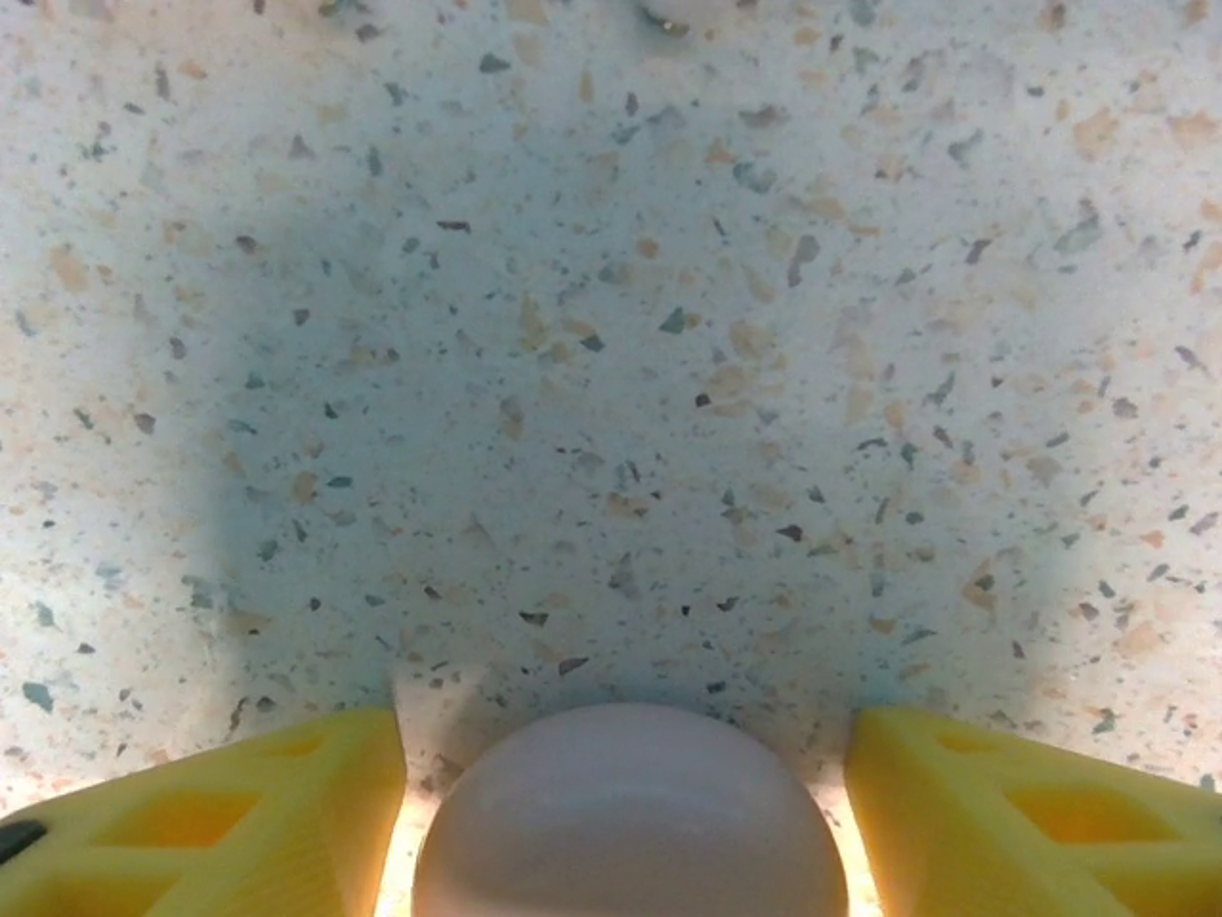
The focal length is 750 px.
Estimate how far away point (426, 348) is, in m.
0.078
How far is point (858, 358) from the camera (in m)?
0.077
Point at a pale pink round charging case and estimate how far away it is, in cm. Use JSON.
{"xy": [631, 818], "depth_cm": 7.3}
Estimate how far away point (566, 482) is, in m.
0.082
